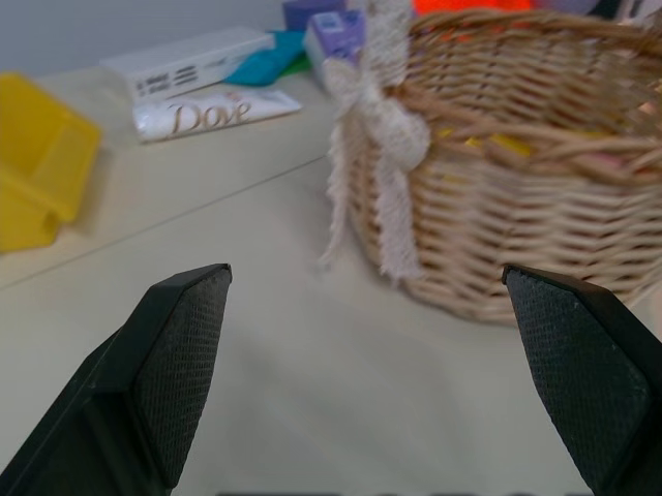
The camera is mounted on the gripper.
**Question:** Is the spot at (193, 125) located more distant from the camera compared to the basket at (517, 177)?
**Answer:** Yes

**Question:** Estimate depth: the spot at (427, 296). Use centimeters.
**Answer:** Depth: 20.9cm.

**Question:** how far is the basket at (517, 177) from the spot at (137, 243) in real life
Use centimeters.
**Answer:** Roughly 23.8cm in a straight line.

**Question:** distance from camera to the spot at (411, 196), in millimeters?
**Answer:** It's roughly 183mm from the lens.

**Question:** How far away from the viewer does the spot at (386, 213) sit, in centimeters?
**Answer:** Roughly 19.4cm.

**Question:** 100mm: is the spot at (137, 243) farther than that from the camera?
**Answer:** Yes

